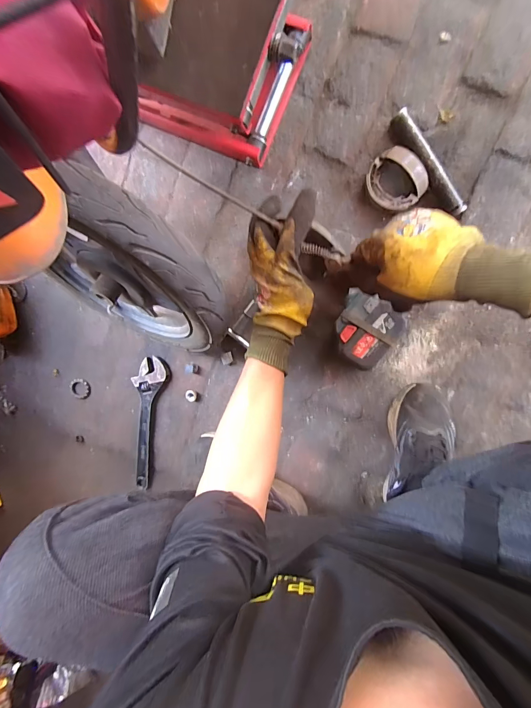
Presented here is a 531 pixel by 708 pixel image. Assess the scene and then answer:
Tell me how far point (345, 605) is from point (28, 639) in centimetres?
25.6

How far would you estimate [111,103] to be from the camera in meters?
0.09

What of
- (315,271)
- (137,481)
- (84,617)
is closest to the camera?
(84,617)

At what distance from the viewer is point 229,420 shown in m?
0.41

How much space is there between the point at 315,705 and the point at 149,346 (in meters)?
0.61

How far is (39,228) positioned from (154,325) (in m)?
0.36

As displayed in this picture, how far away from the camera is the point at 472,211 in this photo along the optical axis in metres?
0.59

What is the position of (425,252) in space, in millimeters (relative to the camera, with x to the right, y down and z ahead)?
(140, -89, 302)

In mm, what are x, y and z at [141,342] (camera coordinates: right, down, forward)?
(-250, -23, 692)

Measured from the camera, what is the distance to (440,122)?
1.941 ft

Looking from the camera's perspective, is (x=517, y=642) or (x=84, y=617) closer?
(x=517, y=642)

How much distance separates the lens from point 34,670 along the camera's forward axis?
74.8 centimetres

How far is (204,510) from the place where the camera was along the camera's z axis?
13.49 inches

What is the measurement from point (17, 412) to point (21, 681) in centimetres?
56.8

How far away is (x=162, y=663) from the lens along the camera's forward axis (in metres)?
0.21

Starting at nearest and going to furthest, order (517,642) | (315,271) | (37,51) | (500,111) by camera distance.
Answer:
(37,51), (517,642), (315,271), (500,111)

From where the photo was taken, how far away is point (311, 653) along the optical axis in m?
0.21

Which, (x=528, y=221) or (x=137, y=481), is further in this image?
(x=137, y=481)

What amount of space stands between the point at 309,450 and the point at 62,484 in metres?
0.57

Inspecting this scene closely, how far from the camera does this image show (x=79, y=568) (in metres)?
0.30

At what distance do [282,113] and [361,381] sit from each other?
510 millimetres

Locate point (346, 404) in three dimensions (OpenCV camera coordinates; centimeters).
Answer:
(15.4, 9.6, 65.3)
